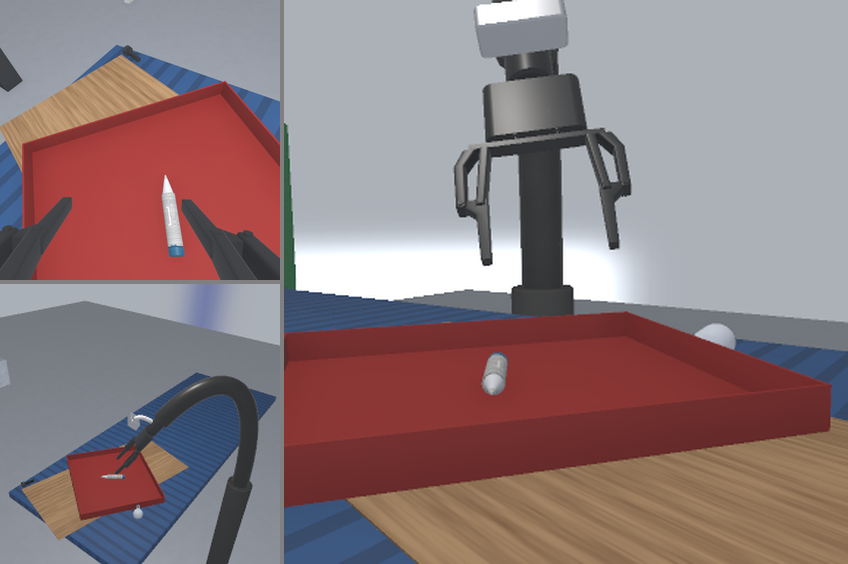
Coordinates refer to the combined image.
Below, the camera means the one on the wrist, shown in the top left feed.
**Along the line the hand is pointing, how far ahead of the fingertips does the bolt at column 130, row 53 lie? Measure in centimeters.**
Roughly 26.0 cm

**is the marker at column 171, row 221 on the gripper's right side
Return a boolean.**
True

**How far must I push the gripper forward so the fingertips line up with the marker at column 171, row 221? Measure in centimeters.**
Roughly 5.8 cm

